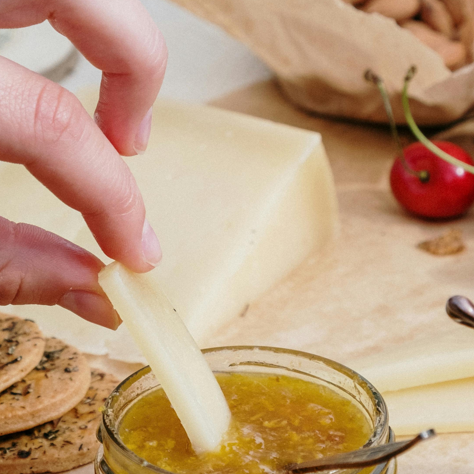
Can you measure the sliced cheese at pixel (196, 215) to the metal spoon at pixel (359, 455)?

16.0 cm

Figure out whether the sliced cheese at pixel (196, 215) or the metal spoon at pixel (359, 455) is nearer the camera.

the metal spoon

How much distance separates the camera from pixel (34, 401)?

52.9 cm

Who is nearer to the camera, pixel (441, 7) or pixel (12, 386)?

pixel (12, 386)

